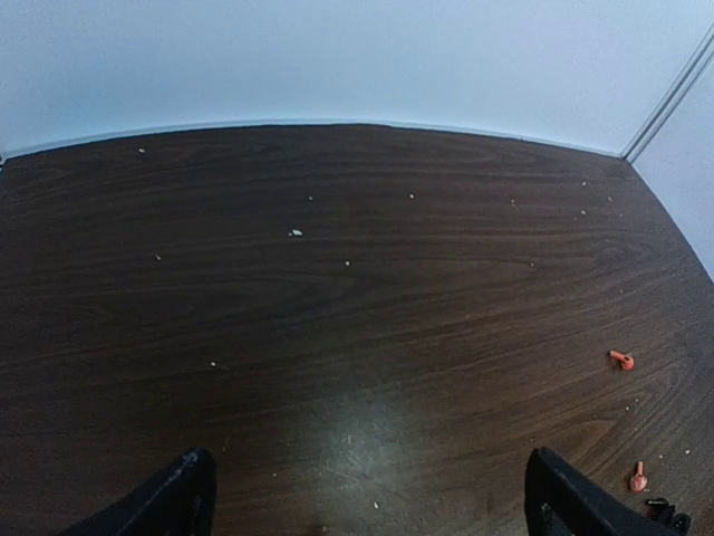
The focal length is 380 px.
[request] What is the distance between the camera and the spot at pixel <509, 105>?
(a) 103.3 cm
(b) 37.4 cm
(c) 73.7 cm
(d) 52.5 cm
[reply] (d) 52.5 cm
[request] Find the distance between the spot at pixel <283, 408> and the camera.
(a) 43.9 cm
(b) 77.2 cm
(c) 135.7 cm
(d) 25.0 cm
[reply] (d) 25.0 cm
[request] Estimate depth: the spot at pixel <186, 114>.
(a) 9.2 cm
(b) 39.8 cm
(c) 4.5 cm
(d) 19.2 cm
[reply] (b) 39.8 cm
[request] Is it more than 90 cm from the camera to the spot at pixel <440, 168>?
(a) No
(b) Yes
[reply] (a) No
